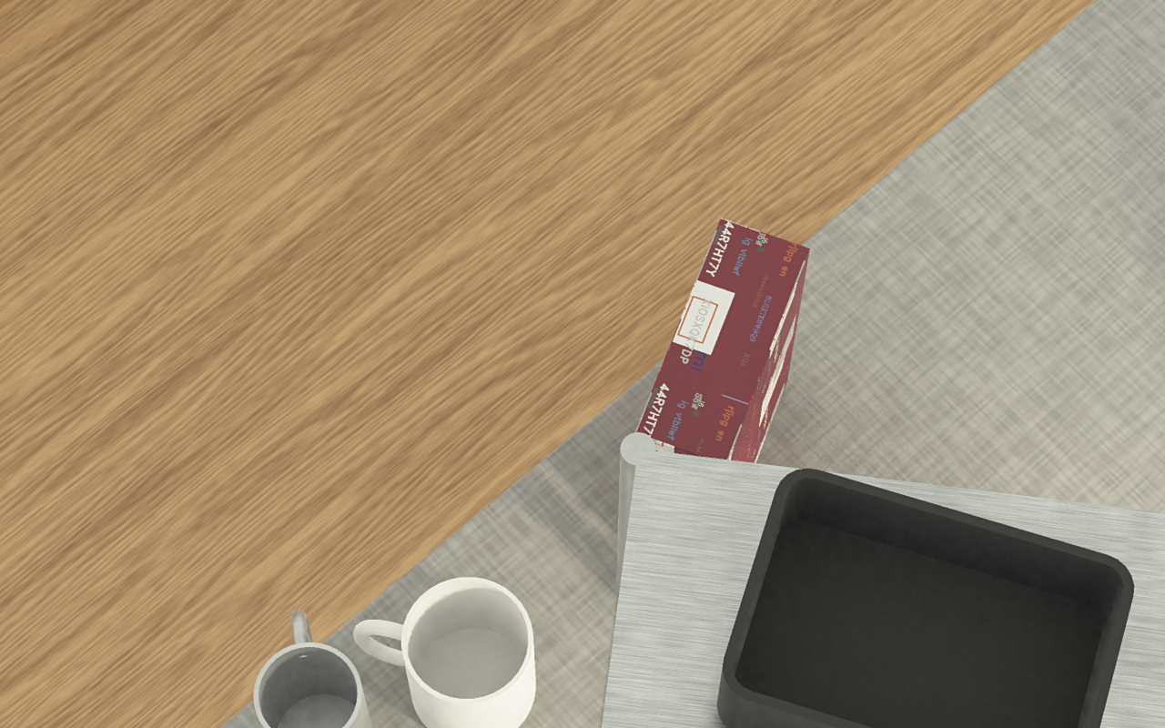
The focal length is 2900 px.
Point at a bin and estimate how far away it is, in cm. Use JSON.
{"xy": [917, 618], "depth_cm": 167.7}
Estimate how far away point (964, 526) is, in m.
1.63
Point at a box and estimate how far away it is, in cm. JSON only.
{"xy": [730, 348], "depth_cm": 179.6}
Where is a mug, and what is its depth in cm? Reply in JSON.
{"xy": [462, 654], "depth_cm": 194.6}
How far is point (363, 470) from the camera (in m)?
2.87
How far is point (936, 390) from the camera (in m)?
2.02
